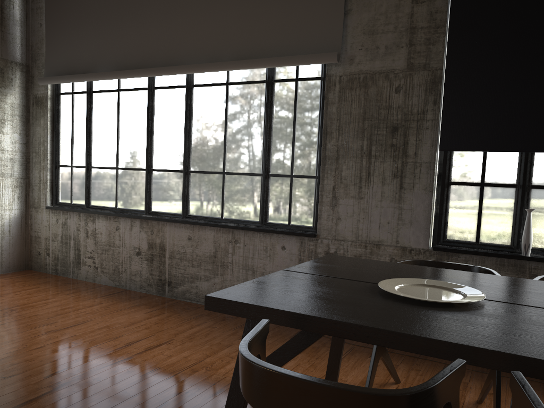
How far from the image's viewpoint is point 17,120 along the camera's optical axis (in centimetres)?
683

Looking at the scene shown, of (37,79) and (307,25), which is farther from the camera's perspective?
(37,79)

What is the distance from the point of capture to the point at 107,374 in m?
3.61

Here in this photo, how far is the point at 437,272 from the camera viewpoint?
3049mm

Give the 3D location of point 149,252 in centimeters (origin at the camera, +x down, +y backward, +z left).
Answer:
(42, -605, 157)

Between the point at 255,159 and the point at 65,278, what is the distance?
3.45 metres

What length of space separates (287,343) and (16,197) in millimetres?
6188

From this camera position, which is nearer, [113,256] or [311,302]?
[311,302]

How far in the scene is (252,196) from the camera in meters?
5.41

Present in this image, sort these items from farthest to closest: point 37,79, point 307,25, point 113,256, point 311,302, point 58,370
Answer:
point 37,79
point 113,256
point 307,25
point 58,370
point 311,302

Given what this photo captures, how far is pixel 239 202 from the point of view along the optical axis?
5496 millimetres

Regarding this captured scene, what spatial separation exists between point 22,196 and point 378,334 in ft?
21.8

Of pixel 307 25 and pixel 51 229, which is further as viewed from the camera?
pixel 51 229

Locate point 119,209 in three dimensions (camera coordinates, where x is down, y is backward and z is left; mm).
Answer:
(-130, -6369, 2059)

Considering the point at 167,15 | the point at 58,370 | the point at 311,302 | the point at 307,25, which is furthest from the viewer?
the point at 167,15

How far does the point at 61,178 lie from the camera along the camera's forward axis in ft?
22.6

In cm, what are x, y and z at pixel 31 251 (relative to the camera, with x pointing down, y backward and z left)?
(49, -714, 364)

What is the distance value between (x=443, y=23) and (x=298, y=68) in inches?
59.1

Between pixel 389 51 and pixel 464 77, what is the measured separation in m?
0.75

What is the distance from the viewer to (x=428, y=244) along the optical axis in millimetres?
4434

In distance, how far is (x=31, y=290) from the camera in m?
5.95

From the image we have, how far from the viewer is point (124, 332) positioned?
4565 millimetres

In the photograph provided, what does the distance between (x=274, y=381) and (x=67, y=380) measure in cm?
267
